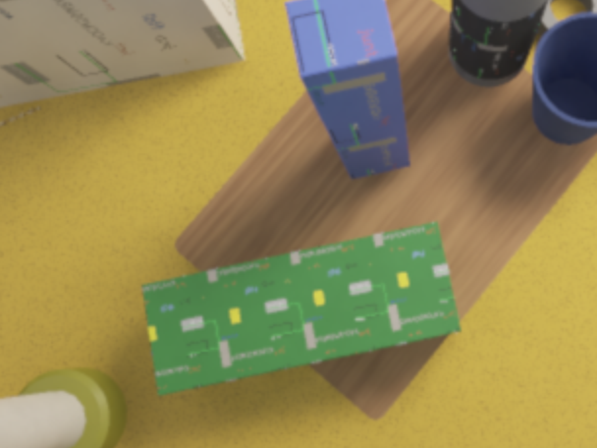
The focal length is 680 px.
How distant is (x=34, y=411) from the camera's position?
431 millimetres

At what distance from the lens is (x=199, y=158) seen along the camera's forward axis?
53.3 centimetres

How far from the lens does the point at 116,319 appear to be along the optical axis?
52.5 centimetres

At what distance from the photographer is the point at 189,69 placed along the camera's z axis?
544 millimetres

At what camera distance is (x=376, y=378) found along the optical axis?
0.478 metres

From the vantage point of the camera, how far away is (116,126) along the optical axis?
0.550 metres

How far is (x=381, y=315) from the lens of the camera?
0.415 metres

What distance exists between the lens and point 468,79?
497 millimetres

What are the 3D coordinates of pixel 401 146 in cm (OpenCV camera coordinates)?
(6.9, -5.1, 44.4)

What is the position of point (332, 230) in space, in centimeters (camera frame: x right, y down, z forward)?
(2.7, 0.5, 50.2)

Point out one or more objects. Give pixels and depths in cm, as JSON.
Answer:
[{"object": "box", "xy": [352, 75], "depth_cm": 31.8}]
